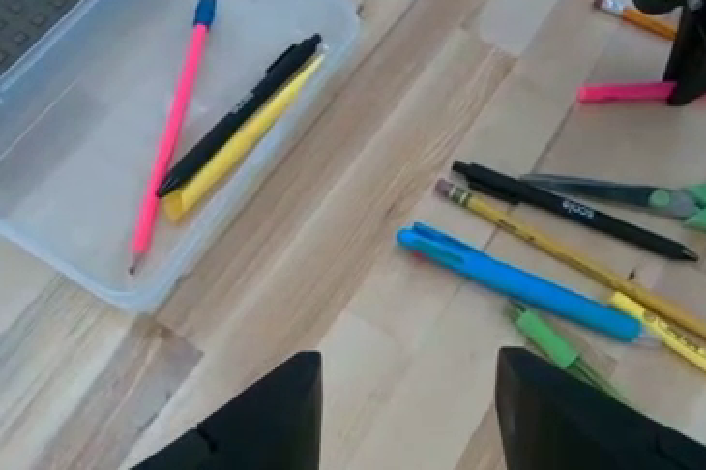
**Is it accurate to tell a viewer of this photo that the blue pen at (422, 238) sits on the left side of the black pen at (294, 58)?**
no

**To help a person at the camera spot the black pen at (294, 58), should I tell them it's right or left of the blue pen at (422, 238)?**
left

